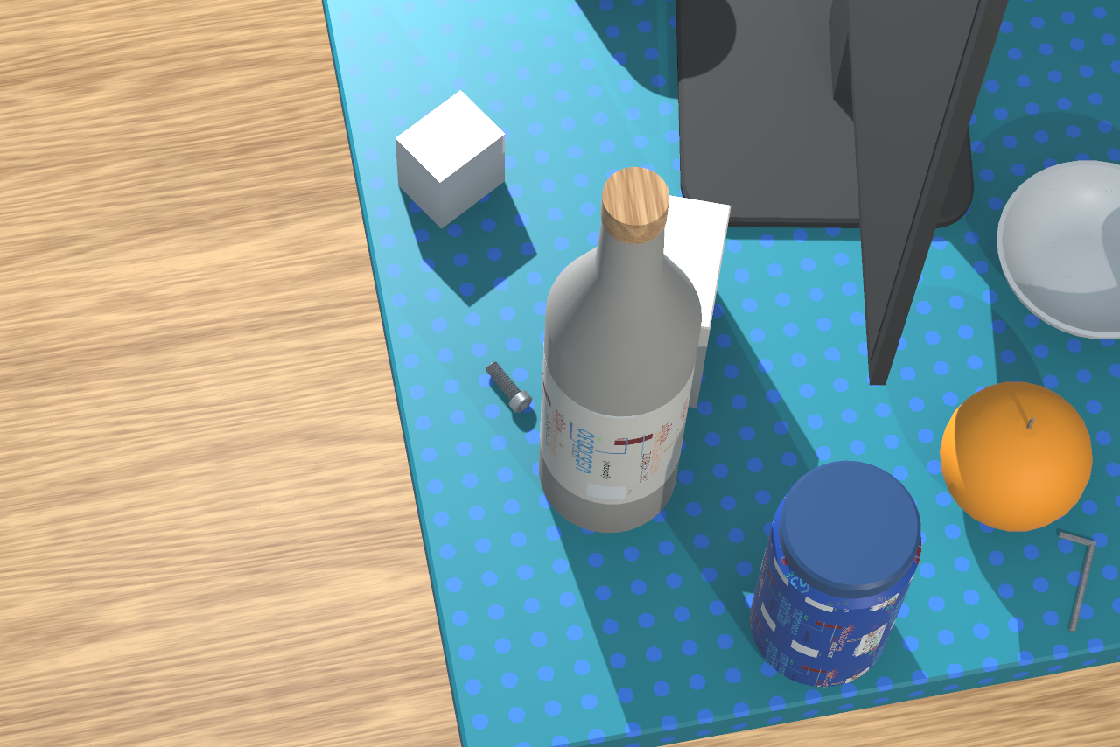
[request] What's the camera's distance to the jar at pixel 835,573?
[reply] Depth: 124 centimeters.
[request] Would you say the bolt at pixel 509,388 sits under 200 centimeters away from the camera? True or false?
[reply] True
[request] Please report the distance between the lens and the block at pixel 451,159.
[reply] The depth is 144 centimeters.
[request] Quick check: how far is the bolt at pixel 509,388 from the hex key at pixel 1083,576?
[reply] 33 centimeters
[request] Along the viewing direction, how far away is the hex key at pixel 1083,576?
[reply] Looks like 139 centimeters.
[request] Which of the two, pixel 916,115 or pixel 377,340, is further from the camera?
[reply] The more distant is pixel 377,340.
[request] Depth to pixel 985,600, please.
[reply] Somewhere near 139 centimeters.
